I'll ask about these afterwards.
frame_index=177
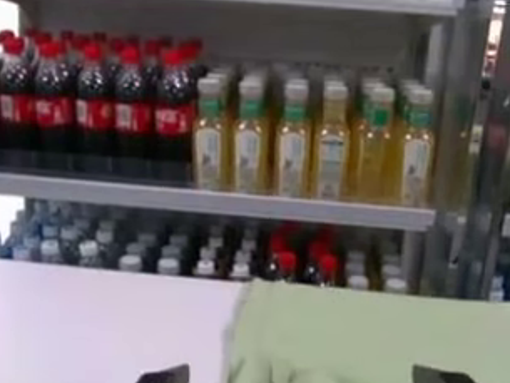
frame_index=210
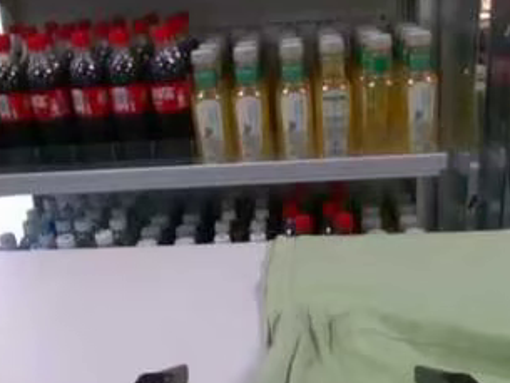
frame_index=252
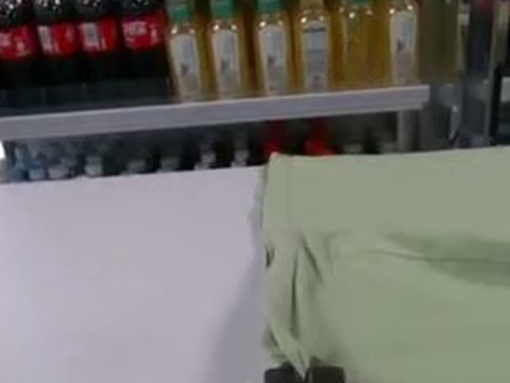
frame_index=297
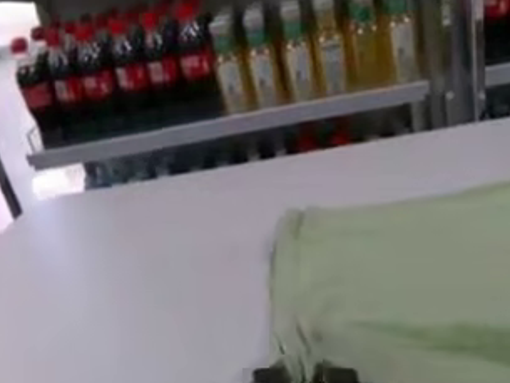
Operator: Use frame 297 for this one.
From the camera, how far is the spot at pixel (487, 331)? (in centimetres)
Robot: approx. 33.8cm
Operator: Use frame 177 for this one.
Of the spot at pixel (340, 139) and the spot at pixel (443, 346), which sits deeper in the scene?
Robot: the spot at pixel (340, 139)
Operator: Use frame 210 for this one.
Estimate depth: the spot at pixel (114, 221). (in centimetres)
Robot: approx. 111.9cm
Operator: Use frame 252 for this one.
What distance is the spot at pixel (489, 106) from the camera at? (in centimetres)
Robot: approx. 86.3cm
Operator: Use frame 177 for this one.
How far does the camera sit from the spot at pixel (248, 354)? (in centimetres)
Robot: approx. 36.7cm
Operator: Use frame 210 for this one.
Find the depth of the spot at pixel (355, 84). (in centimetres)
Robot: approx. 97.1cm
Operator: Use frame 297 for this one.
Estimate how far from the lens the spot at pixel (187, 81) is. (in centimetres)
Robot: approx. 120.5cm
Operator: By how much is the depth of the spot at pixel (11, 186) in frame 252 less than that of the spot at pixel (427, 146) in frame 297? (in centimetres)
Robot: 16.8cm
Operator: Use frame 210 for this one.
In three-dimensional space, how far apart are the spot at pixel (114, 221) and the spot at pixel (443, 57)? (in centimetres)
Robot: approx. 69.1cm
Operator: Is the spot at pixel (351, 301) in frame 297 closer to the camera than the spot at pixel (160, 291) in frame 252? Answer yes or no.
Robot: no
